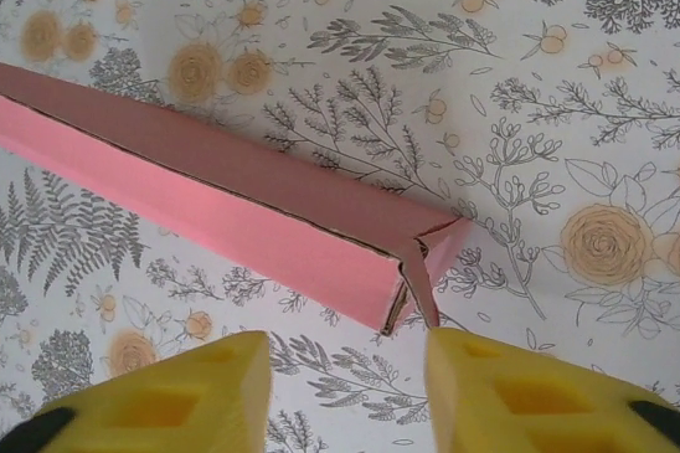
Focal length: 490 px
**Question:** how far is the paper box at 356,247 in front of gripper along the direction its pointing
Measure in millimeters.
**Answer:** 39

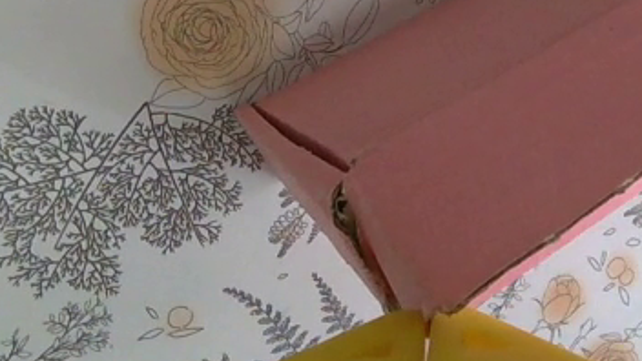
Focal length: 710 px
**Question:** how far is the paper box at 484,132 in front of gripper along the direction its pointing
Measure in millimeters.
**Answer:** 33

